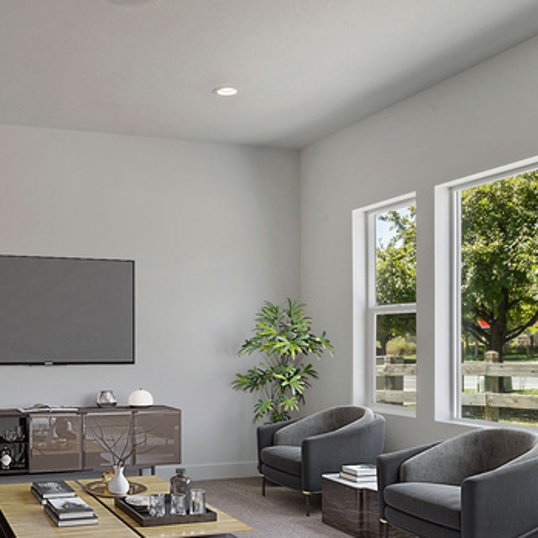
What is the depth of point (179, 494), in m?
3.911
